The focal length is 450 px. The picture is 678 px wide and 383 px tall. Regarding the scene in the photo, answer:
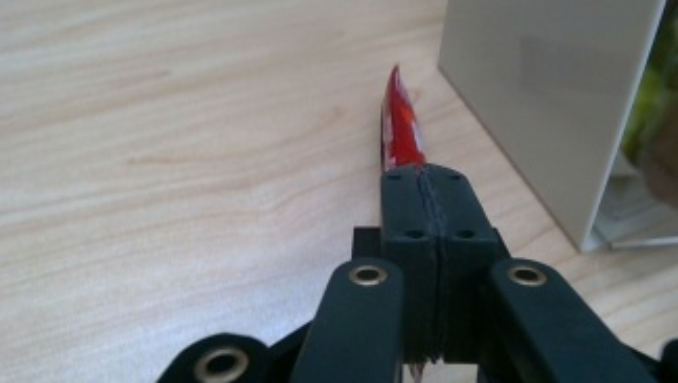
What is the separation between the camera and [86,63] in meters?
0.24

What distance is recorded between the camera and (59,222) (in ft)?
0.61

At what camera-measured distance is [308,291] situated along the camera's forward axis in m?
0.17

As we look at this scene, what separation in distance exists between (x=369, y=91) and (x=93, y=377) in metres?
0.17

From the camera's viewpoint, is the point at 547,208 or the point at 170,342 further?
the point at 547,208

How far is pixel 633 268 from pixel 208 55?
0.744ft

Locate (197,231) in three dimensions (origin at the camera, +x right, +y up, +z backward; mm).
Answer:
(-55, -15, -183)

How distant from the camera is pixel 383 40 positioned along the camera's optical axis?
25.7 centimetres

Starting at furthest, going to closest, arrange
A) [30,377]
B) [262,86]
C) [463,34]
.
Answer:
1. [262,86]
2. [463,34]
3. [30,377]

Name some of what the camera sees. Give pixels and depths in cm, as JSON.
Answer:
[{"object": "box wall", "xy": [549, 61], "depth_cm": 16.1}]

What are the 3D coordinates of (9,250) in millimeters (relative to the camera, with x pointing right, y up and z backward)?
(-123, -22, -178)

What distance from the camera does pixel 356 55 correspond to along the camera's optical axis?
24.9 cm

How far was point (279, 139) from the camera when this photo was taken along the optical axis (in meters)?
0.21

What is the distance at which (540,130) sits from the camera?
175 millimetres

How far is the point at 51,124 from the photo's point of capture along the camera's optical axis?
0.714 ft

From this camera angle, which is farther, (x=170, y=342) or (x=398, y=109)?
(x=398, y=109)

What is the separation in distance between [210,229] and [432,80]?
13.5cm
